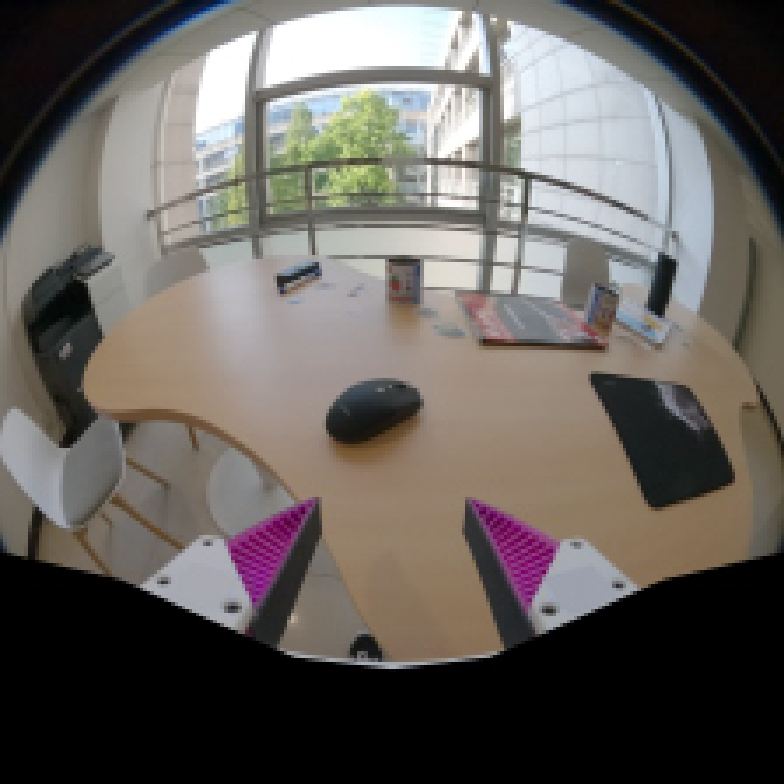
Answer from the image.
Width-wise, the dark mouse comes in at 5.2 cm.
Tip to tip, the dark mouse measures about 10.3 cm.
